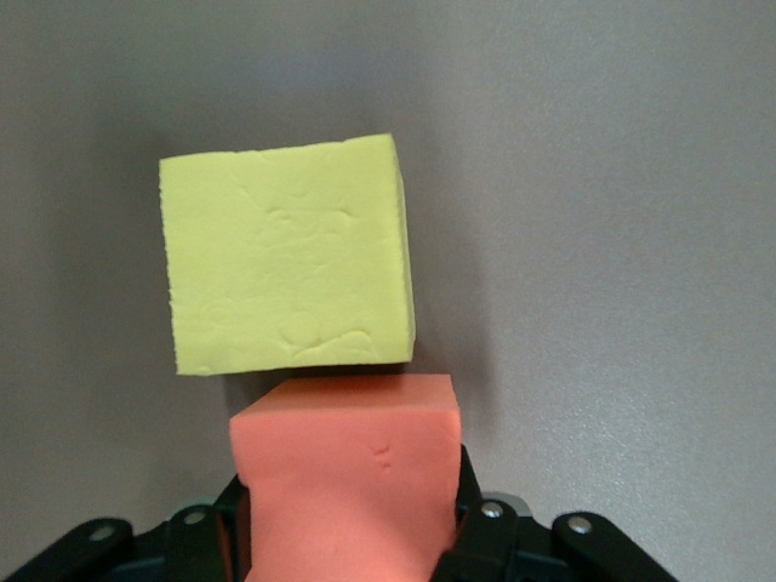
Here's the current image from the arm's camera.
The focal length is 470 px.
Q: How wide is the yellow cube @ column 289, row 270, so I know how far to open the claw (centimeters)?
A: 6.4
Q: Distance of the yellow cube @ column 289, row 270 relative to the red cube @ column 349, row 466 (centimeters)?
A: 5.4
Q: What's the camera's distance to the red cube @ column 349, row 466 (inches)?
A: 4.8
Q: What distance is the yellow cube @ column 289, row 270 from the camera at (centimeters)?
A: 12.3
